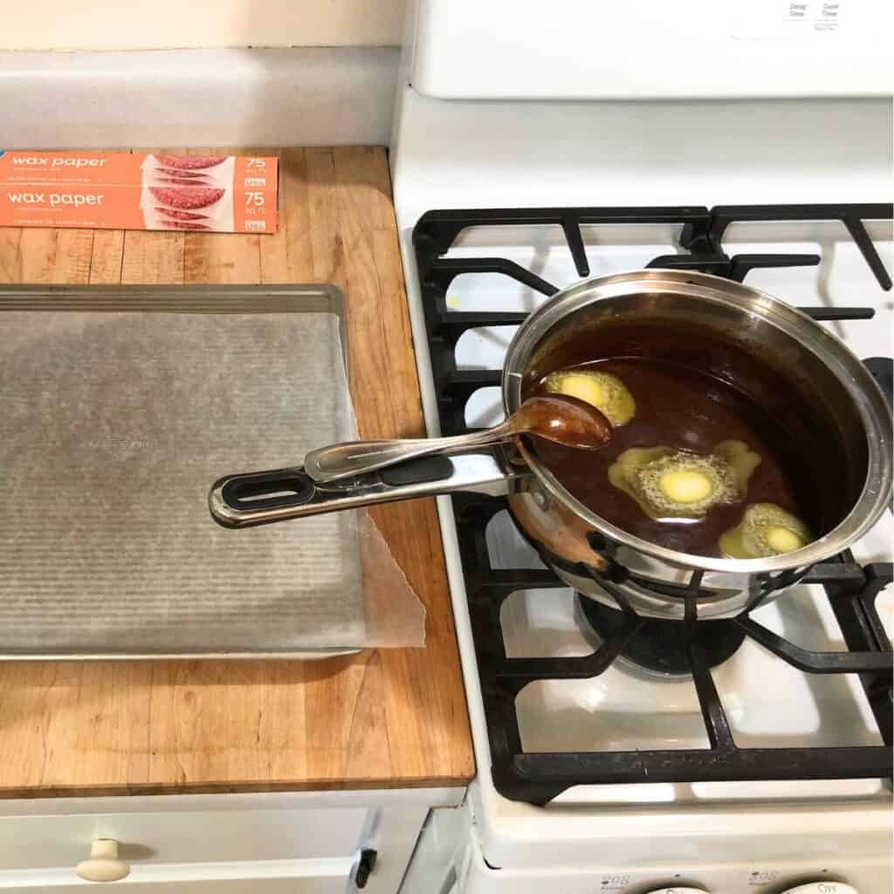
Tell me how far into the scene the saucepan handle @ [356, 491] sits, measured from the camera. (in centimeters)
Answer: about 77.7 cm
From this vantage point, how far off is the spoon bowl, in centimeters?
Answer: about 82.3 cm
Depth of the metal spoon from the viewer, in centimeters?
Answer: about 80.6 cm
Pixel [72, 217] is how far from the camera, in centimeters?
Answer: about 103.4 cm
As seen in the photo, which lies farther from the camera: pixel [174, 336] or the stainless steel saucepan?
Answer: pixel [174, 336]
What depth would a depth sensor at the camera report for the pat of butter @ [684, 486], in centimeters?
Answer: about 86.8 cm
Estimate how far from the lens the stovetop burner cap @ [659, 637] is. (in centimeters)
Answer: about 85.1 cm
